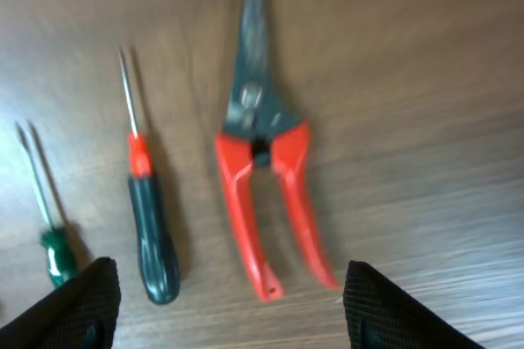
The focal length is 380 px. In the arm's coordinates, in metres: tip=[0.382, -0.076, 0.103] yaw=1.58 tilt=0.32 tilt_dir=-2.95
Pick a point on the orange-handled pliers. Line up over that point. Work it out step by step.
Orange-handled pliers: pixel (263, 136)
Going straight down, the gripper lands at: (244, 180)
Gap right in the picture ≈ 0.011 m
Gap up in the picture ≈ 0.024 m
Picture right, in the arm's axes = (cos(yaw), sin(yaw)) = (cos(1.58), sin(1.58)) = (-0.009, 1.000)
Picture up, in the arm's axes = (-sin(yaw), cos(yaw)) = (-1.000, -0.009)
Move = gap right × picture right + gap up × picture up = 0.011 × (-0.009, 1.000) + 0.024 × (-1.000, -0.009) = (-0.024, 0.011) m
New position = tip + move = (0.382, -0.076) + (-0.024, 0.011) = (0.358, -0.065) m
Distance to move = √((-0.024)² + 0.011²) = 0.026 m
Lined up before the move (within 0.02 m)? 0.026 ≥ 0.02, so no
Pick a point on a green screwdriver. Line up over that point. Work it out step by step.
Green screwdriver: pixel (53, 239)
Going straight down, the gripper lands at: (244, 180)
Gap right in the picture ≈ -0.112 m
Gap up in the picture ≈ -0.039 m
Picture right, in the arm's axes = (cos(yaw), sin(yaw)) = (cos(1.58), sin(1.58)) = (-0.009, 1.000)
Picture up, in the arm's axes = (-sin(yaw), cos(yaw)) = (-1.000, -0.009)
Move = gap right × picture right + gap up × picture up = -0.112 × (-0.009, 1.000) + (-0.039) × (-1.000, -0.009) = (0.040, -0.112) m
New position = tip + move = (0.382, -0.076) + (0.040, -0.112) = (0.422, -0.188) m
Distance to move = √(0.040² + (-0.112)²) = 0.119 m
Lined up before the move (within 0.02 m)? 0.119 ≥ 0.02, so no
